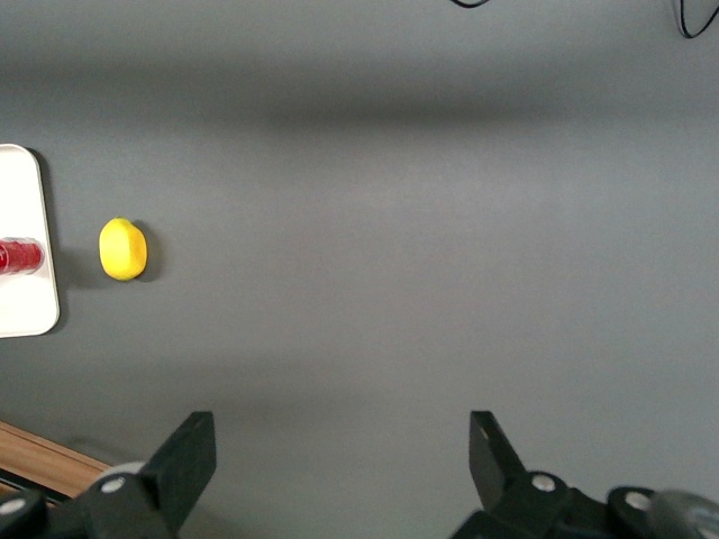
**Question:** Need depth of the spot at column 484, row 441 from the camera. Roughly is fine.
**Answer:** roughly 122 millimeters

**Question:** I'd like the distance from the camera to the spot at column 610, row 256. Roughly is fine.
**Answer:** roughly 590 millimeters

**Question:** Need depth of the spot at column 352, row 318 from the camera. Roughly is fine.
**Answer:** roughly 597 millimeters

**Question:** Along the viewing direction, how far away is the spot at column 599, row 366? Roughly is fine.
**Answer:** roughly 610 millimeters

